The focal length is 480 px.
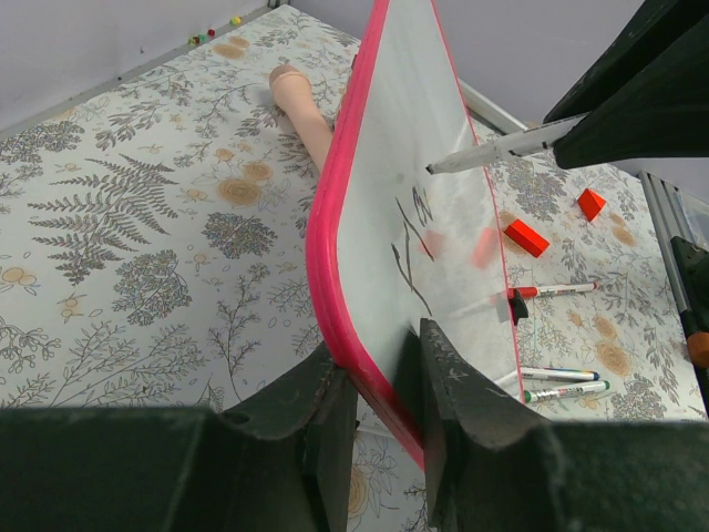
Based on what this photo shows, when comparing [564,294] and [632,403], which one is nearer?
[632,403]

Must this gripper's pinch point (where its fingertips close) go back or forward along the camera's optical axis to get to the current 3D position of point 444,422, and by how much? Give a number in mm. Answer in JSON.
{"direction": "back", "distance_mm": 76}

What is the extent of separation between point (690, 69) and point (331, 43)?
28.54 inches

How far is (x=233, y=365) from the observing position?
34.3cm

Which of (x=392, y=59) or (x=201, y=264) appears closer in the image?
(x=392, y=59)

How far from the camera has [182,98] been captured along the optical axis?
548 millimetres

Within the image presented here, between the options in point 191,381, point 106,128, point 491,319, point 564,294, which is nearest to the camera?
point 491,319

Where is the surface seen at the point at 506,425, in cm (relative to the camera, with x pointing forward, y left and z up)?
(6.9, -2.3, -2.4)

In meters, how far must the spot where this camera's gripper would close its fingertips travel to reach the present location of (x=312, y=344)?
0.234

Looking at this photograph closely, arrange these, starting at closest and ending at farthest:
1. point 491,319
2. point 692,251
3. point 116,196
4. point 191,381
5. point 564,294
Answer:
1. point 491,319
2. point 191,381
3. point 116,196
4. point 564,294
5. point 692,251

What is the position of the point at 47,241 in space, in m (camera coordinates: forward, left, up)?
(0.368, 0.226, 0.018)

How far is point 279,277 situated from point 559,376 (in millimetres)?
266

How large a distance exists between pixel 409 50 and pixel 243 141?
327mm

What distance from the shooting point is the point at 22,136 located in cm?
43.3

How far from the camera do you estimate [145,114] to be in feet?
1.665

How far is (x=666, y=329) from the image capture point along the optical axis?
53.2 cm

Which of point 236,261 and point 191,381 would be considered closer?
point 191,381

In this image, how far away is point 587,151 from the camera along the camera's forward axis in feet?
0.586

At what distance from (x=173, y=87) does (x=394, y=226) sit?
49.8cm

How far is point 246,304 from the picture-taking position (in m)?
0.382

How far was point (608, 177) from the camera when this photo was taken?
30.86 inches

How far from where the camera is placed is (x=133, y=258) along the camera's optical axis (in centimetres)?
38.0

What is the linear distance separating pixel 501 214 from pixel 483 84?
1.156 ft

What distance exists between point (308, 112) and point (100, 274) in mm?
295

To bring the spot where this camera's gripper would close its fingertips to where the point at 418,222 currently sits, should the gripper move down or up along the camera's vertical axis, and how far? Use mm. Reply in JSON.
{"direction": "up", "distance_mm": 37}

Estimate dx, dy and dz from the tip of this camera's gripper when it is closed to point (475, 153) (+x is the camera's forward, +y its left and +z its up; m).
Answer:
(0.049, -0.041, 0.068)

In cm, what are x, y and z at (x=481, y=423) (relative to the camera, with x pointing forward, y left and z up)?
(7.0, -1.9, -2.4)
